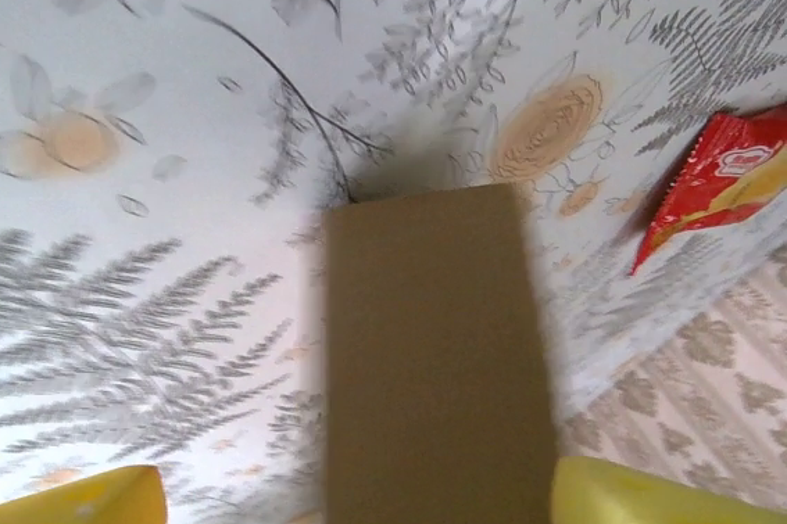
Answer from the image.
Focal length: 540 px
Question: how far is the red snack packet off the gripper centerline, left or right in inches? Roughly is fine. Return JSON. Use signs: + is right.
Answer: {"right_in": 6}

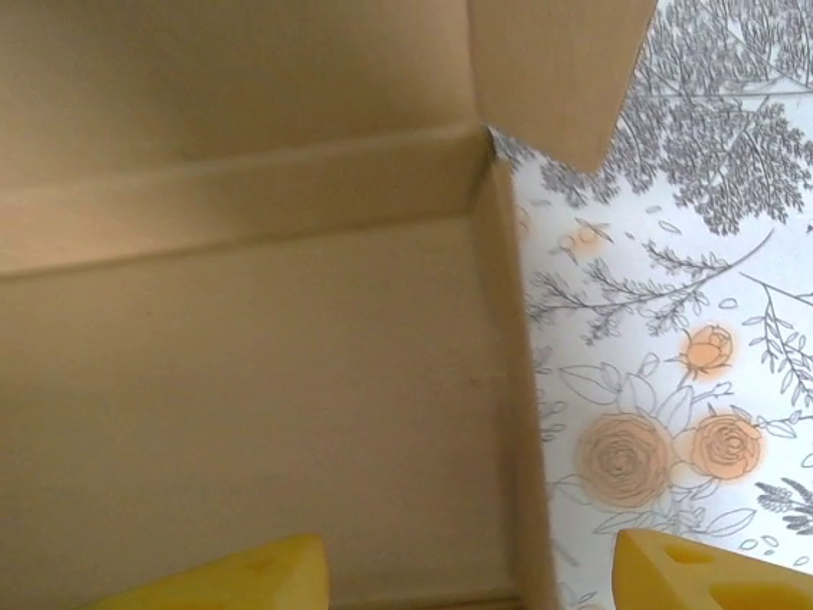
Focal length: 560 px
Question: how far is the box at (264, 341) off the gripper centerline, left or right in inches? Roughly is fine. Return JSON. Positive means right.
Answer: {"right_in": -3}

